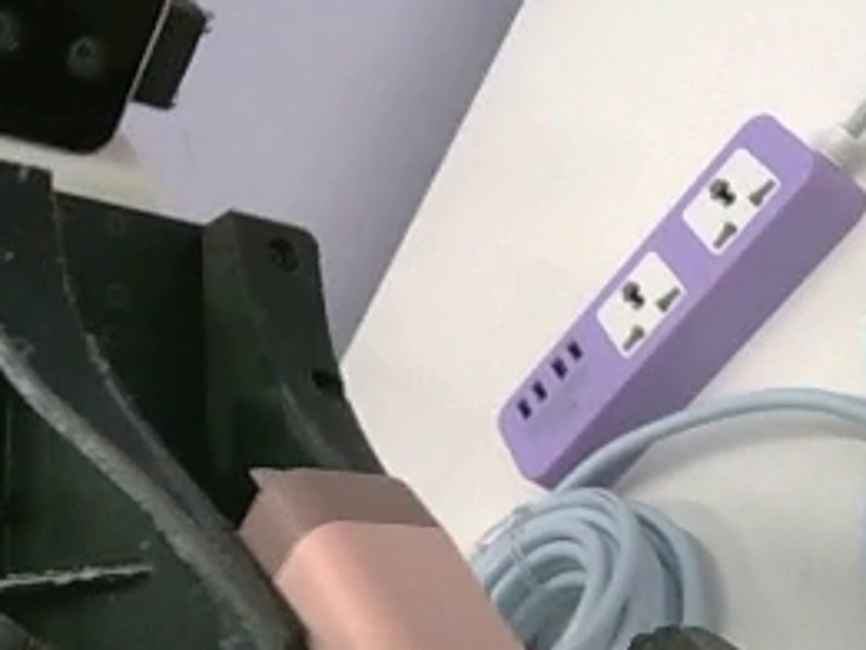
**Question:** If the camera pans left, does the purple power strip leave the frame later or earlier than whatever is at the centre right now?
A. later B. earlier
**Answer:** B

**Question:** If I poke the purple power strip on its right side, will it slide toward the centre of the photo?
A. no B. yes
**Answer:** B

